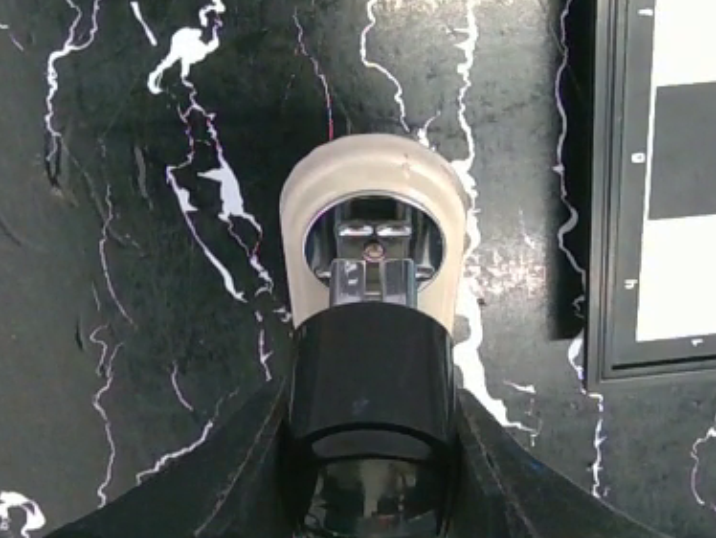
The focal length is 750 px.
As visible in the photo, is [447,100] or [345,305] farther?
[447,100]

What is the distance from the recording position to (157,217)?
215mm

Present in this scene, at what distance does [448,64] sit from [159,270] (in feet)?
0.330

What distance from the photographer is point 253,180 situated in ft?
0.697

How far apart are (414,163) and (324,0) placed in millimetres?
63

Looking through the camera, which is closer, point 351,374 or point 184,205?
point 351,374

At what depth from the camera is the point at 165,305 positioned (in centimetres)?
22.4

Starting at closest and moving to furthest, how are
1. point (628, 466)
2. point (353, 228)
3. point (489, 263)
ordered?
point (353, 228) → point (489, 263) → point (628, 466)

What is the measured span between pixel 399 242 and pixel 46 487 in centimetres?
16.3

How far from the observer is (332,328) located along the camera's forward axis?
4.71 inches

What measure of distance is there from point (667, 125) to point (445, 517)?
0.132m

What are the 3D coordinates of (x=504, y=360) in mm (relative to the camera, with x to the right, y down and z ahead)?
(47, 29, 236)

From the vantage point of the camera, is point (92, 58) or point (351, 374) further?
point (92, 58)

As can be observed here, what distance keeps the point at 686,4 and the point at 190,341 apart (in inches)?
6.42

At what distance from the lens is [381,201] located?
15.8 cm

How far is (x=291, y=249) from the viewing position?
0.163m

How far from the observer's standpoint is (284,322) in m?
0.228

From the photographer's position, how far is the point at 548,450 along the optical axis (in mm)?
249

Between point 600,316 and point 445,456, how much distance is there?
11.5cm

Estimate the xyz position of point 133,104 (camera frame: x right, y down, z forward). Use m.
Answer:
(-0.060, -0.044, 0.204)

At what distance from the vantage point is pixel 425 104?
207mm

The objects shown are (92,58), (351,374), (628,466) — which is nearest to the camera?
(351,374)

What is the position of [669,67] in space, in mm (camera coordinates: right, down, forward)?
(78, -50, 186)
